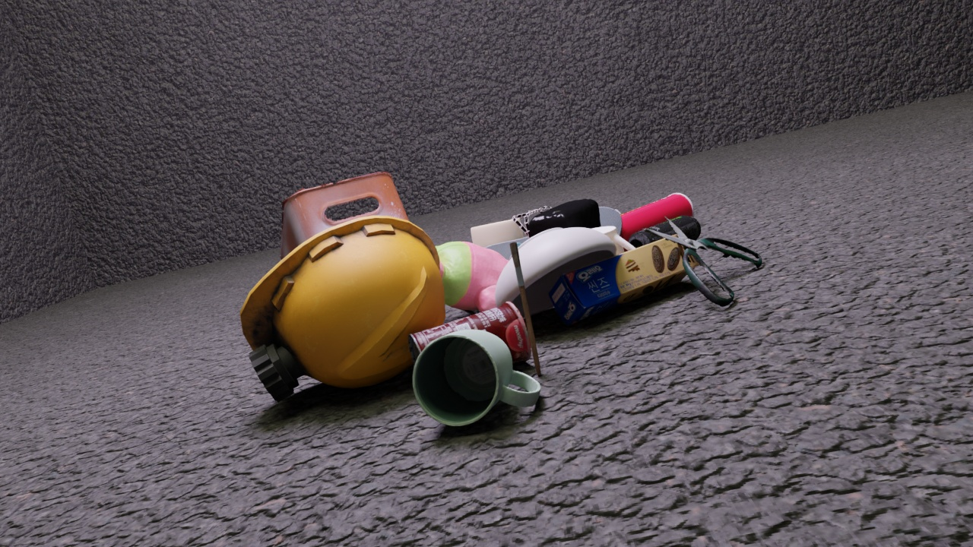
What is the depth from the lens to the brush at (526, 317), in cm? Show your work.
Opposite edges: (512, 241), (538, 376)
Real span parallel to the image plane ≈ 14.5 cm
Span in the image = √((538 − 512)² + (376 − 241)²) = 137 px
Focal length ≈ 700 px
Distance from the camera = focal length × real span ÷ span in the image = 700 × 14.5 ÷ 137 = 74.1 cm
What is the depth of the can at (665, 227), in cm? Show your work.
Opposite edges: (630, 237), (701, 227)
Real span parallel to the image plane ≈ 12.0 cm
Span in the image = √((701 − 630)² + (237 − 227)²) = 72 px
Distance from the camera = focal length × real span ÷ span in the image = 700 × 12.0 ÷ 72 = 116.7 cm
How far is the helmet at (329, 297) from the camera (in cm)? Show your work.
Opposite edges: (240, 309), (445, 308)
Real span parallel to the image plane ≈ 24.0 cm
Span in the image = √((445 − 240)² + (309 − 308)²) = 205 px
Distance from the camera = focal length × real span ÷ span in the image = 700 × 24.0 ÷ 205 = 82.0 cm
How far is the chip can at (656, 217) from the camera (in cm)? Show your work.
Opposite edges: (621, 228), (691, 201)
Real span parallel to the image plane ≈ 14.1 cm
Span in the image = √((691 − 621)² + (228 − 201)²) = 75 px
Distance from the camera = focal length × real span ÷ span in the image = 700 × 14.1 ÷ 75 = 131.6 cm
